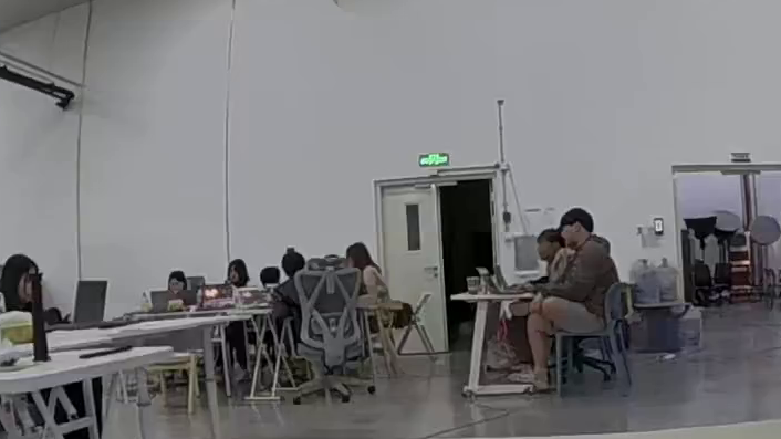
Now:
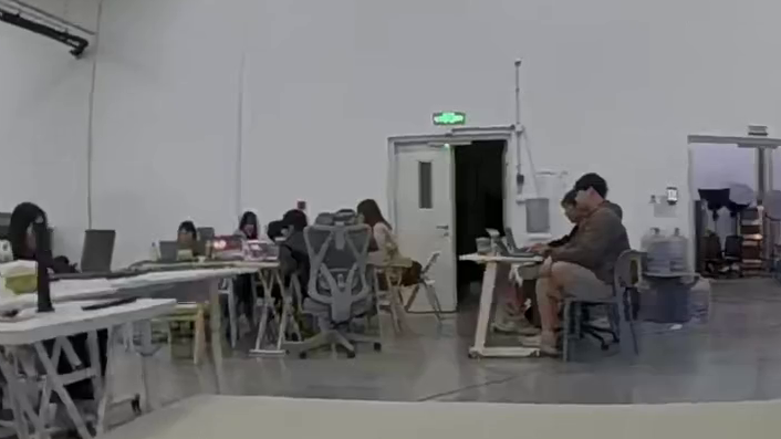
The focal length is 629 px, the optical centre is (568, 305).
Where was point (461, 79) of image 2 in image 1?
[444, 119]
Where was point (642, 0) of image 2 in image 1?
[619, 34]
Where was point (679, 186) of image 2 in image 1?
[665, 216]
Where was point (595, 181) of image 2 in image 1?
[581, 216]
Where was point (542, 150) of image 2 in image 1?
[526, 188]
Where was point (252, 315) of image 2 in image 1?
[246, 363]
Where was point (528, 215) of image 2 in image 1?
[516, 252]
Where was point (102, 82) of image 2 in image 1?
[88, 133]
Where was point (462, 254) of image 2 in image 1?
[453, 294]
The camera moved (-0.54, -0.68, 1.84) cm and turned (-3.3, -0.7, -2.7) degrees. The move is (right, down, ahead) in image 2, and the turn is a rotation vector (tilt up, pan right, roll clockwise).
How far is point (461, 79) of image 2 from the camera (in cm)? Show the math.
Match in image 1: (444, 119)
Lens distortion: too large to triangulate
Depth ≈ 694.5 cm
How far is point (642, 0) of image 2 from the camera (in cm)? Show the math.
Match in image 1: (619, 34)
Lens distortion: too large to triangulate
Depth ≈ 693.9 cm
